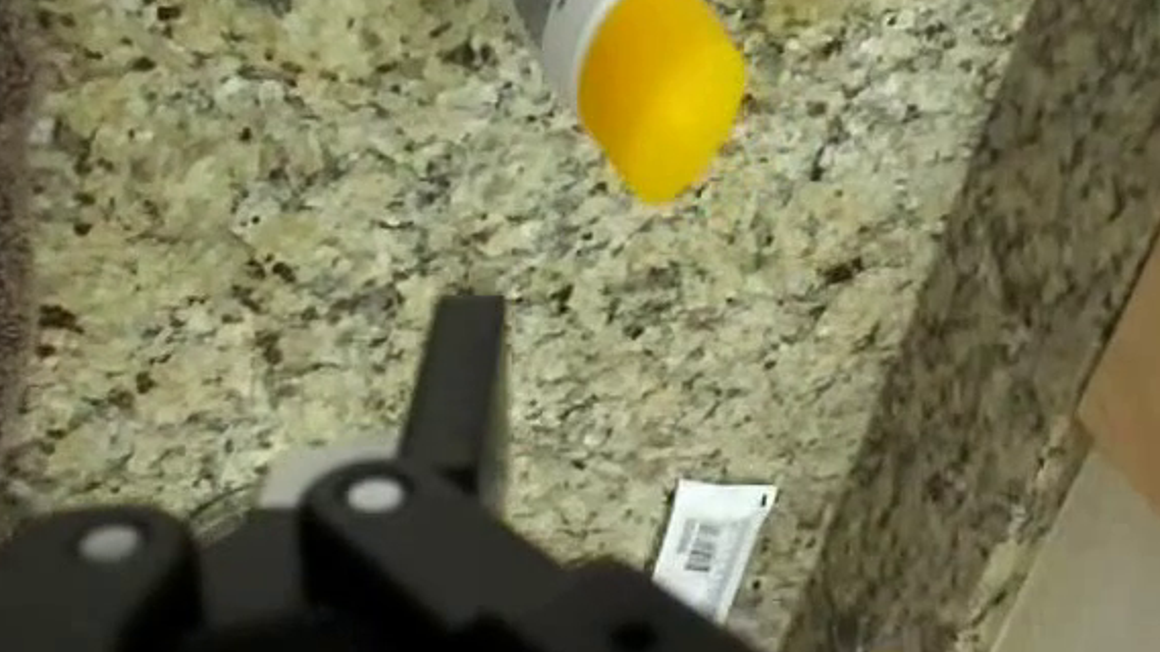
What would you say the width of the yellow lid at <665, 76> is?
3.3 cm.
